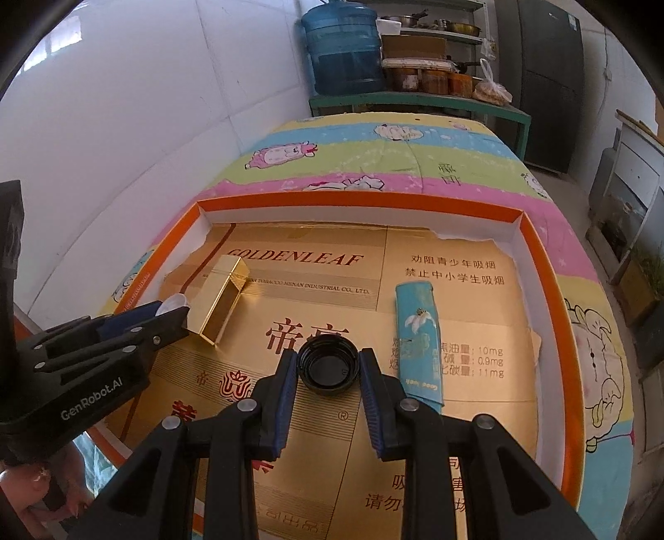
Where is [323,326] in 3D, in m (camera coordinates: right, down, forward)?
(-0.003, 0.021, 0.148)

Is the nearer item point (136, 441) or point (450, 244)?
point (136, 441)

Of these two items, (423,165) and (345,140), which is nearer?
(423,165)

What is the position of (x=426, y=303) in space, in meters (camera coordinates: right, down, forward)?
(0.053, 0.007, 0.132)

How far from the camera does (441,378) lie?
0.110 m

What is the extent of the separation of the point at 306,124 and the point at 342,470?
594 millimetres

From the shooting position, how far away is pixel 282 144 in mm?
398

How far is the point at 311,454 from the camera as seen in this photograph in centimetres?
10.6

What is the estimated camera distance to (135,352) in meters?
0.081

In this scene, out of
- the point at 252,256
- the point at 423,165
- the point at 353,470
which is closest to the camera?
the point at 353,470

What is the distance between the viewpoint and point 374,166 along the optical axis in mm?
284

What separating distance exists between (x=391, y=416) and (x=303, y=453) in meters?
0.061

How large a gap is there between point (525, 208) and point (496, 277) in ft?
0.443

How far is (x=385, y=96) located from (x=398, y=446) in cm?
93.6

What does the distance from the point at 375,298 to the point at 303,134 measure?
41.2 cm

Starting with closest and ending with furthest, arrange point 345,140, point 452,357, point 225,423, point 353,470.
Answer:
1. point 225,423
2. point 353,470
3. point 452,357
4. point 345,140

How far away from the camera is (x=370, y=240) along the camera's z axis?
192 millimetres

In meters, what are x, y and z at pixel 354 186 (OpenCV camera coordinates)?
(0.026, -0.110, 0.251)

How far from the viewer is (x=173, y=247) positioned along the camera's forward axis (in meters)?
0.202

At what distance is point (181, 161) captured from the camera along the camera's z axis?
29.2cm

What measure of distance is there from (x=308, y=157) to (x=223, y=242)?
0.196 metres

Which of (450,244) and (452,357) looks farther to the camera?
(450,244)

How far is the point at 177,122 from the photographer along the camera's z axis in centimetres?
26.2
